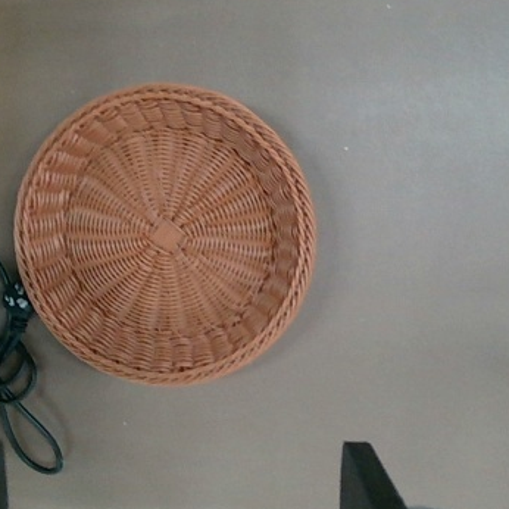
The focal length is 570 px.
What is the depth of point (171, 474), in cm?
65.4
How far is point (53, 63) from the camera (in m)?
0.581
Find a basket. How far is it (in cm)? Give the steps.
Pixel: (165, 233)
Opposite edges: (15, 234), (314, 234)
Apparent size = 314 - 15 = 299 px
True size ~ 28.9 cm
Distance from the camera = focal length * true size / apparent size = 570 * 28.9 / 299 = 55.1 cm
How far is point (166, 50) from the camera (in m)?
0.573
